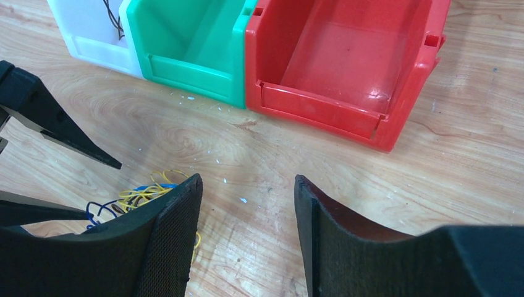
Input: Which side of the white bin located at (89, 33) do I nudge, left or right, so it ends up farther from the middle of the image?
Output: Right
Input: In a left-to-right scan of the image, is the white bin located at (89, 33) met before or after the midpoint?
Output: Before
